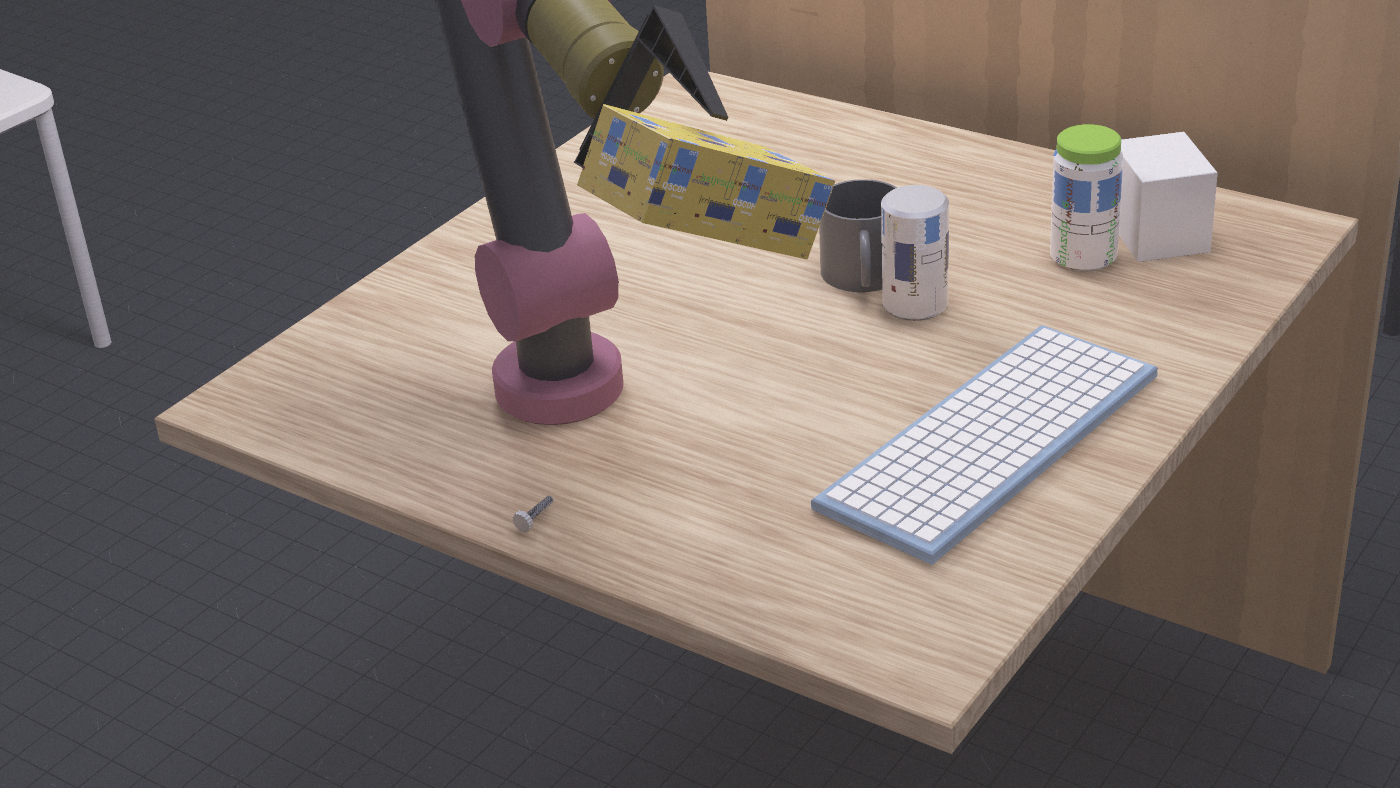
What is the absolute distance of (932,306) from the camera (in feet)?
6.728

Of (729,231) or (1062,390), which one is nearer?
(729,231)

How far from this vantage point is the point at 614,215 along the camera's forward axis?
2.283 m

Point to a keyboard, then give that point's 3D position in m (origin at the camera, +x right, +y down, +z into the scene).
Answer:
(983, 443), at (0.254, 0.044, 1.848)

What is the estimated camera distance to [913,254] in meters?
2.014

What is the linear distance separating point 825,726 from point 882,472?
2.723 ft

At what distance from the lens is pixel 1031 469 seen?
5.959 ft

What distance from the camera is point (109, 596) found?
113.72 inches

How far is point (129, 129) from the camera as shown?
4161mm

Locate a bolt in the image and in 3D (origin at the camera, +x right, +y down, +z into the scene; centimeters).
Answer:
[527, 518], at (-15.0, 10.8, 179.7)

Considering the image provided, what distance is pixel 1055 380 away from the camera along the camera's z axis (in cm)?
192.5

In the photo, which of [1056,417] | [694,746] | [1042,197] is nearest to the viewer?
[1056,417]

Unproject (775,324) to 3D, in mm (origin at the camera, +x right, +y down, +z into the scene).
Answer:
(76, -70, 2071)

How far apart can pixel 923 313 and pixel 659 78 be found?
1.632 ft

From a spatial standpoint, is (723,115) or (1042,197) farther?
(1042,197)

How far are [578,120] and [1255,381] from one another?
192.7 cm

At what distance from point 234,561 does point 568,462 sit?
1.191 meters

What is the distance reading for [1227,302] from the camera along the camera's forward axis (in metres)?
2.054

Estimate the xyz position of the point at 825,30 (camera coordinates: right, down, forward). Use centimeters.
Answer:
(15.5, -44.9, 255.1)
